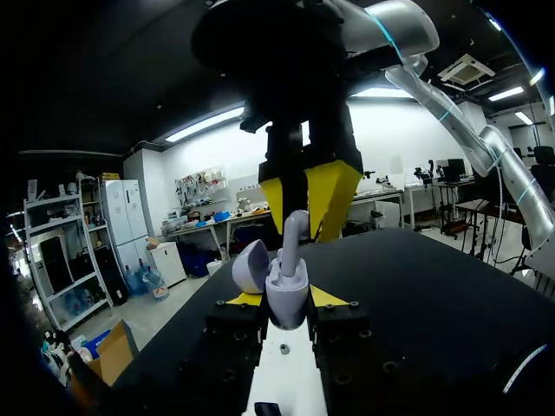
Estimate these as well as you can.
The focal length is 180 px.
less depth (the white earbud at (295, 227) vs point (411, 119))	the white earbud at (295, 227)
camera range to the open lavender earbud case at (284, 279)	0.3 feet
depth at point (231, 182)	10.2 feet
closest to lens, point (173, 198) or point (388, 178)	point (388, 178)
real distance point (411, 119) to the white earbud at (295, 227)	13.4 feet
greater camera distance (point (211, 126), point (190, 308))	point (211, 126)
